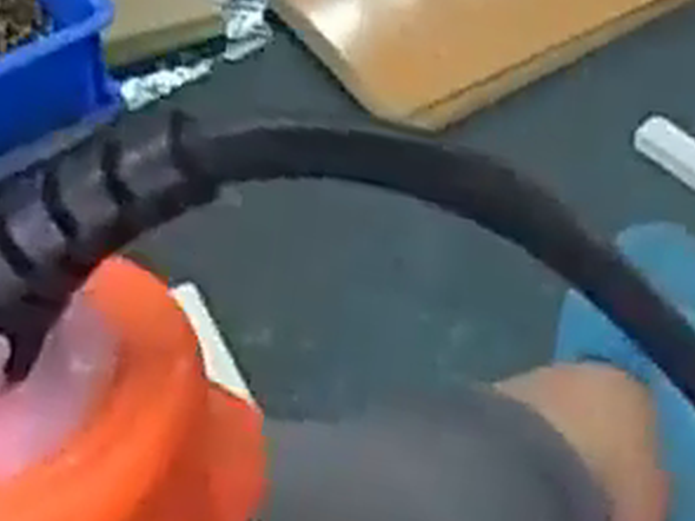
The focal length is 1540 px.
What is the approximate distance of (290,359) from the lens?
616 mm

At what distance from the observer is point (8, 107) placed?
0.599 metres

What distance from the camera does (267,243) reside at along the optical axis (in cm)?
64.6

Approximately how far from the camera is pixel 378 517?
0.250m

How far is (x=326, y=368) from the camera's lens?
61.4 cm

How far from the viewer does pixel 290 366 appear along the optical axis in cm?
61.4

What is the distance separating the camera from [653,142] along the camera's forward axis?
0.607 m

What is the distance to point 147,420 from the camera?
15.4 cm
